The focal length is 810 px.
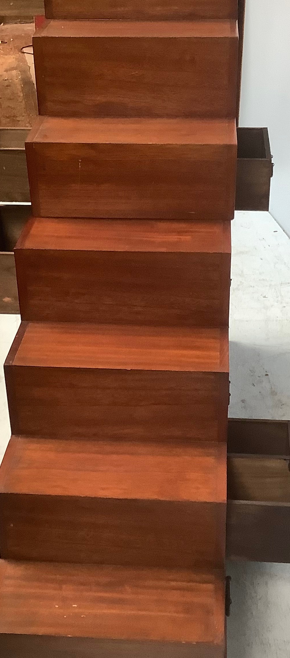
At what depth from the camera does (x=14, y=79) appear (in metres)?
4.86

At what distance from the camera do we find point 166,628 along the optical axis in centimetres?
145

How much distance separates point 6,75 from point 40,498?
13.2 ft

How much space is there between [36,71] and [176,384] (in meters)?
0.67

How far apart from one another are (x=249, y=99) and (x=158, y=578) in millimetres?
2444

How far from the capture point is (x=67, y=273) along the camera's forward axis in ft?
5.04

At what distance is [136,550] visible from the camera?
5.03 ft

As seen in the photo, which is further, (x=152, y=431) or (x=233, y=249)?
(x=233, y=249)

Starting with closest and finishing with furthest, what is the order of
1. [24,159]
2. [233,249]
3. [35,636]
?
[35,636] → [24,159] → [233,249]

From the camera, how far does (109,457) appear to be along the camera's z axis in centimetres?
155

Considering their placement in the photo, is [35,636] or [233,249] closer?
[35,636]

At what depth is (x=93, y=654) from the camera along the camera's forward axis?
147cm

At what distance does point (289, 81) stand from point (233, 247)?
2.15 ft

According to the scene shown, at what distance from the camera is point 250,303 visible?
9.10 ft

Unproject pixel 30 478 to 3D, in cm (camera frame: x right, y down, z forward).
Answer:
(-21, 28, 150)

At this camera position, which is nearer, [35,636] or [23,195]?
[35,636]

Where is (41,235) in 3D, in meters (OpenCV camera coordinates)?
(-0.20, -0.18, 1.55)

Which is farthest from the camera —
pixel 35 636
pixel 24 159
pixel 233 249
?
pixel 233 249

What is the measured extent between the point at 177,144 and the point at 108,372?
1.45ft

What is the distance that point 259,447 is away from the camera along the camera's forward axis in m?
1.94

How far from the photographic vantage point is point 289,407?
2.31 metres

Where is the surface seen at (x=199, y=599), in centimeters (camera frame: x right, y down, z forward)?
(10, 49, 149)

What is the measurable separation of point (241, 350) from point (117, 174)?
113 centimetres
